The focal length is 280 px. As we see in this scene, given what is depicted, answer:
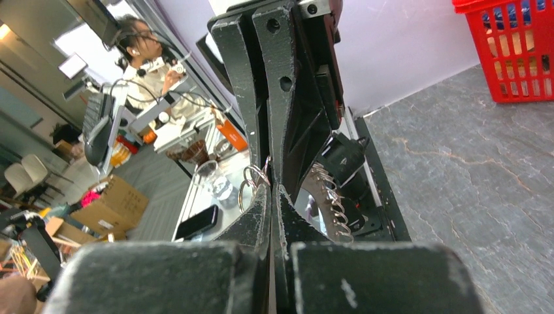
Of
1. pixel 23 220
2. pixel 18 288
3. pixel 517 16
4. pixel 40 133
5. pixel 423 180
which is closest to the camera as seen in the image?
pixel 517 16

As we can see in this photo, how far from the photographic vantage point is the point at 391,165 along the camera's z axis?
1.926 ft

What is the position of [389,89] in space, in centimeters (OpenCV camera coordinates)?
(31.6, -18.9, 77.8)

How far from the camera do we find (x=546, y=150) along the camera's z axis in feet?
1.455

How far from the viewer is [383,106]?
2.390 feet

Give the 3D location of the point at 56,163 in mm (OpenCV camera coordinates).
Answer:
(-3742, 94, 4757)

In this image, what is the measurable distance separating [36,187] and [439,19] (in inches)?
221.13

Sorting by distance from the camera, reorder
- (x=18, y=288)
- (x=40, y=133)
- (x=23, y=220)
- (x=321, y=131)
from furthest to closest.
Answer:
(x=40, y=133), (x=23, y=220), (x=18, y=288), (x=321, y=131)

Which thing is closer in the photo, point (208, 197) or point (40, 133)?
point (208, 197)

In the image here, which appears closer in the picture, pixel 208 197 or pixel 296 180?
pixel 296 180

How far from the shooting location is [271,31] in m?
0.158

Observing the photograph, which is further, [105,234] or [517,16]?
[105,234]

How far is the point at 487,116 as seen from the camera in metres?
0.543

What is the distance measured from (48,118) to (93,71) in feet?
5.277

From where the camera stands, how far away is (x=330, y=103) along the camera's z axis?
0.199 metres

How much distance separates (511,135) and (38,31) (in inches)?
211.22

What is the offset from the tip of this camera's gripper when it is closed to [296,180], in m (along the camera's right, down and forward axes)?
(0.016, -0.003, 0.038)

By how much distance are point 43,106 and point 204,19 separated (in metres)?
5.357

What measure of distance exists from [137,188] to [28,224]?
9.377 feet

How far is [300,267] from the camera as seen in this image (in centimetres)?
3.6

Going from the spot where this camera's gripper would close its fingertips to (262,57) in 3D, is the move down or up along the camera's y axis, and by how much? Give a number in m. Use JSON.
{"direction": "up", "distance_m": 0.076}

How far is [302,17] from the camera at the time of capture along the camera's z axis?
16.6 cm

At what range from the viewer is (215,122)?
904mm

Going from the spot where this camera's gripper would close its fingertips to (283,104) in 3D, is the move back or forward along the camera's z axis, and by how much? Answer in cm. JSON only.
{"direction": "forward", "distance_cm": 1.9}

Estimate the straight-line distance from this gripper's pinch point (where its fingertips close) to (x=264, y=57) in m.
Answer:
0.078

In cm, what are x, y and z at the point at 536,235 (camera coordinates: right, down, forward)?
(35.2, 10.5, 37.8)

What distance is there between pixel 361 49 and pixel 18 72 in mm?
5536
